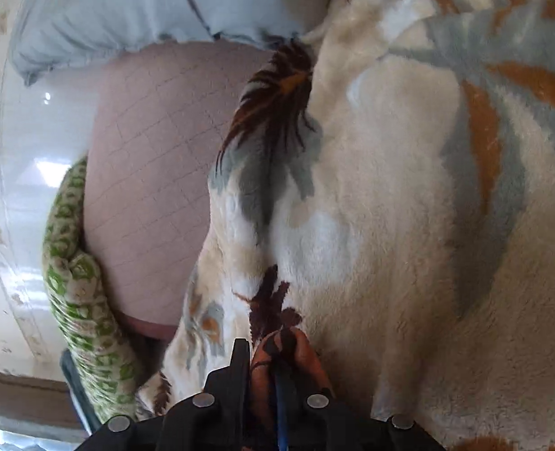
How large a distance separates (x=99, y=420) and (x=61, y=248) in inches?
19.58

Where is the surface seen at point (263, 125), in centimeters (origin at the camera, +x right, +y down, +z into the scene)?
(-0.7, -6.1, 15.9)

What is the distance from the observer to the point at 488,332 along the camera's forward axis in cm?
6.5

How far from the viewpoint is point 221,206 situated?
0.18 metres

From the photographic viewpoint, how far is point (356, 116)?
0.13 m

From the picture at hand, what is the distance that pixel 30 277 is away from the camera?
24.11 inches

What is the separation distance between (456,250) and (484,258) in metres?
0.01

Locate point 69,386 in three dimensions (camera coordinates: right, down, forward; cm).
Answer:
(-57.0, 41.5, 49.4)

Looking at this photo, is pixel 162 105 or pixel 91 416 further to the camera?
pixel 91 416

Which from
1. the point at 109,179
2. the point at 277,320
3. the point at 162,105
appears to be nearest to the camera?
the point at 277,320

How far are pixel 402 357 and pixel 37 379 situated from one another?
4.949 ft

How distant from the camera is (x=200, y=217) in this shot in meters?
0.31

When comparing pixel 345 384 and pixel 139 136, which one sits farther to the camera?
pixel 139 136

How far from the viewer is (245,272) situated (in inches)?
6.60

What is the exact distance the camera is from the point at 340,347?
0.12m

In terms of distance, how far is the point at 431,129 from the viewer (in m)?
0.08

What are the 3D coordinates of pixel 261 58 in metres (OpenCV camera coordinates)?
(-0.011, -0.149, 0.212)

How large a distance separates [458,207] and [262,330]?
125mm

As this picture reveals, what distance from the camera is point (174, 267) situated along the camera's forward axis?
1.146 ft

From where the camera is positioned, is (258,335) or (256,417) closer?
(256,417)

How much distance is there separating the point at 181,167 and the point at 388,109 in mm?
232

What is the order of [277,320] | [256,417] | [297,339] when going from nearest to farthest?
[256,417] < [297,339] < [277,320]

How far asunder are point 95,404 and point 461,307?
0.72 meters
